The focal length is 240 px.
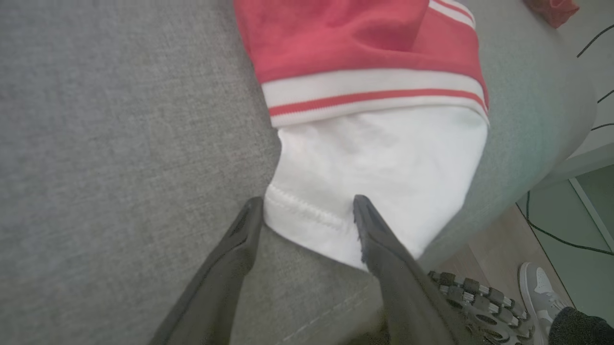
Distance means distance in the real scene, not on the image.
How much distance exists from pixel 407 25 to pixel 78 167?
146 mm

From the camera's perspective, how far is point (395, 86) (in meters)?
0.112

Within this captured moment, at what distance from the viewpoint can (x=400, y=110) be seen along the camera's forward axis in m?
0.117

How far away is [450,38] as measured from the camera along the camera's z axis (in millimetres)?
148

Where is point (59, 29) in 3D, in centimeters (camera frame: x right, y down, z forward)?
(-9.2, -5.7, 8.0)

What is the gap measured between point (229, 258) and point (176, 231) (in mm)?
26

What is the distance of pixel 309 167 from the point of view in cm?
10.1

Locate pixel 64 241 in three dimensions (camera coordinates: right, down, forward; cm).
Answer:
(-7.7, 1.9, 7.0)

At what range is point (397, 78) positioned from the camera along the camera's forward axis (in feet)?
0.370

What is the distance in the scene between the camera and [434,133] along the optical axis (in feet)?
0.398

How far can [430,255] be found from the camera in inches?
5.62

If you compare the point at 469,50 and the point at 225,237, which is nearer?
the point at 225,237

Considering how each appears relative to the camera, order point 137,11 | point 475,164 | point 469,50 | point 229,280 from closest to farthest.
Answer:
point 229,280, point 137,11, point 475,164, point 469,50

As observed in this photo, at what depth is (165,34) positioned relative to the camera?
9.4cm

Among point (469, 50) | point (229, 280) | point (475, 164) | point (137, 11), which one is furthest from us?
point (469, 50)

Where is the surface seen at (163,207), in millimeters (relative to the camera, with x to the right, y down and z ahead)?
(-51, 9, 83)

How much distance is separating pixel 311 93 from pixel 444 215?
8.6cm

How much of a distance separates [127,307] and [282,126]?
0.280 feet

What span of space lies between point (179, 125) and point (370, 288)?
0.111 metres

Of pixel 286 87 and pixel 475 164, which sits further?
pixel 475 164

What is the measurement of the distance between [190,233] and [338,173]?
65 millimetres

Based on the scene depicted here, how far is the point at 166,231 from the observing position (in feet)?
0.269
